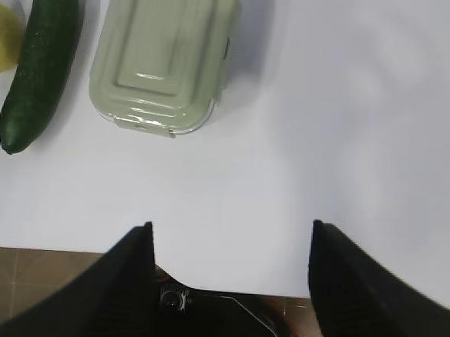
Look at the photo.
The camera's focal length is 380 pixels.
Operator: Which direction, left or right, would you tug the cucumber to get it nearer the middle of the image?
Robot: right
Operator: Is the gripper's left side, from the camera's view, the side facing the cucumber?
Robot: yes
